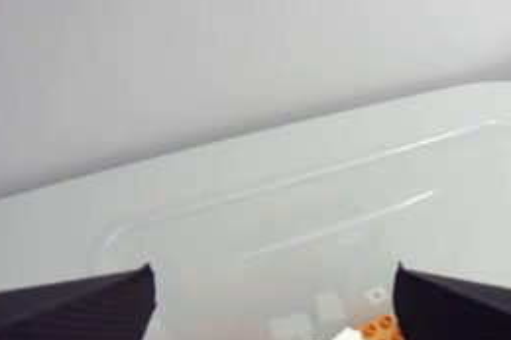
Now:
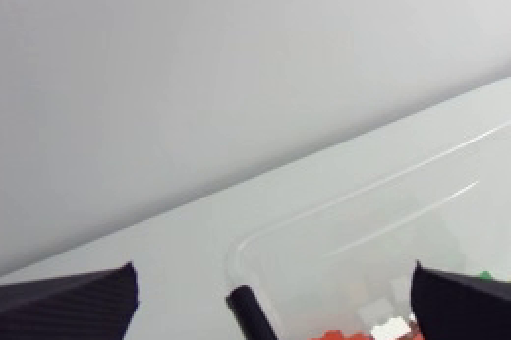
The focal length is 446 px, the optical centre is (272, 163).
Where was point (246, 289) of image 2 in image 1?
hidden
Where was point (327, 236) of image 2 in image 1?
[235, 234]
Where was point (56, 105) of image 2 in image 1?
out of view
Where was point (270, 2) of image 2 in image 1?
out of view
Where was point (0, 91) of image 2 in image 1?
out of view
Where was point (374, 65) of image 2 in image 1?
[332, 45]
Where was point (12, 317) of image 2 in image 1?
on the gripper
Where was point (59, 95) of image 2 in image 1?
out of view
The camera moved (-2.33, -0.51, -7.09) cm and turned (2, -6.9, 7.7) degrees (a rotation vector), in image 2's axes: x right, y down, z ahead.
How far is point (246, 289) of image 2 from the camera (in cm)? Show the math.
Match in image 1: hidden, so can't triangulate
Estimated depth ≈ 24.0 cm
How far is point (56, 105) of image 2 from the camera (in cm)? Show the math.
Match in image 1: out of view, so can't triangulate
Estimated depth ≈ 45.9 cm
